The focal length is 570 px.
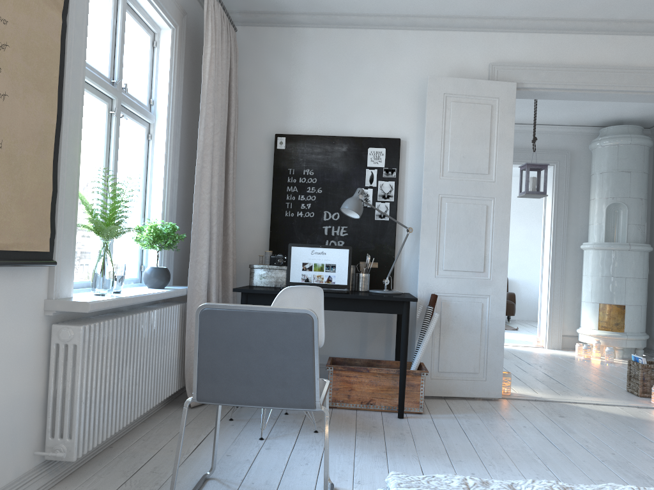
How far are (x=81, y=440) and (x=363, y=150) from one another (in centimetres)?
279

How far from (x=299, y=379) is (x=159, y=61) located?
2.43m

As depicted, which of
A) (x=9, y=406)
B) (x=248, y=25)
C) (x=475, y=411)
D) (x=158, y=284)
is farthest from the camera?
(x=248, y=25)

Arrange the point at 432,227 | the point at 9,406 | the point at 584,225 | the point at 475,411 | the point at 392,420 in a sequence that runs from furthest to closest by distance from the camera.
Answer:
the point at 584,225 > the point at 432,227 > the point at 475,411 > the point at 392,420 > the point at 9,406

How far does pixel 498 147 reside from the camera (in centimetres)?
416

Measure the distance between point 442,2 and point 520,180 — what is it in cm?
233

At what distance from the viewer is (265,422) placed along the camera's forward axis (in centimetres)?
332

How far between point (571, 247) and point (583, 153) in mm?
1198

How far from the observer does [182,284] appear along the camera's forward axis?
3.96 m

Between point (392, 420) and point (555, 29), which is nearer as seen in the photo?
point (392, 420)

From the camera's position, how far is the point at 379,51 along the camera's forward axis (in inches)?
170

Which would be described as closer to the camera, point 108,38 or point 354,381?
point 108,38

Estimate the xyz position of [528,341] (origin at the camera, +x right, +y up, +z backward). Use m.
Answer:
(2.76, -1.18, -7.76)

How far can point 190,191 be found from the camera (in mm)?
4027

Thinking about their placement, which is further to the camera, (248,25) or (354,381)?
(248,25)

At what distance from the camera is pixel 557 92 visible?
13.9 feet

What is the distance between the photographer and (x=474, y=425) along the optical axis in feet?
11.3

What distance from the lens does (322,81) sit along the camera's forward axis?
4338mm

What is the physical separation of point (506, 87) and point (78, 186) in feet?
10.2

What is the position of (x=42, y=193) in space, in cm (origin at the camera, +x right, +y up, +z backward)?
(-107, 23, -213)

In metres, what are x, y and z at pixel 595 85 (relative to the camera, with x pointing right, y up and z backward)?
(1.98, 1.25, -4.18)

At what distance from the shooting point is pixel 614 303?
21.4ft

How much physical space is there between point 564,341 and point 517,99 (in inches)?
122
